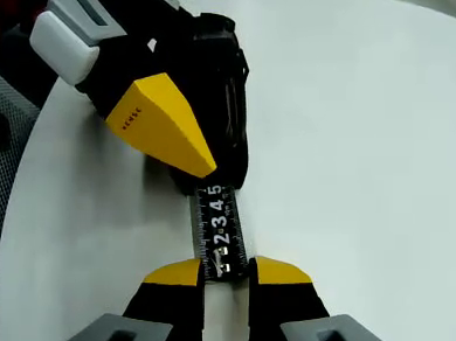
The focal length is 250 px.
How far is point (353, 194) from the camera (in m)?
0.146
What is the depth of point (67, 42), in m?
0.074
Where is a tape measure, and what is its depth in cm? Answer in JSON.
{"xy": [218, 230], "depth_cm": 12.0}
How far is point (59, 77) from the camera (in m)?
0.256
